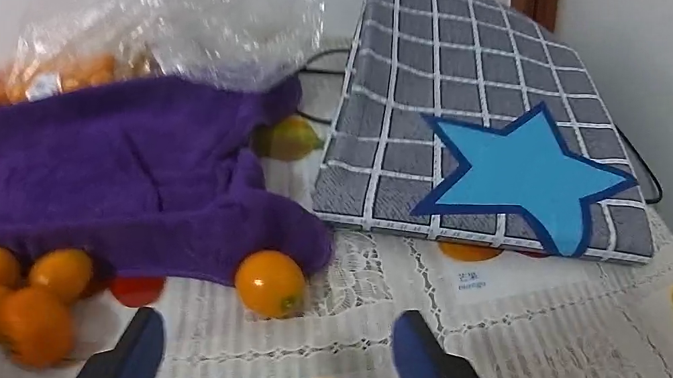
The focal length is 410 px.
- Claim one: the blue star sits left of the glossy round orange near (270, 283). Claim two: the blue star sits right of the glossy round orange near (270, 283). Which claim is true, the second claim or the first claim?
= the second claim
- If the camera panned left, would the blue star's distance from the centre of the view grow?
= yes
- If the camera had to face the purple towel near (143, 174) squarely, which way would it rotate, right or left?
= left
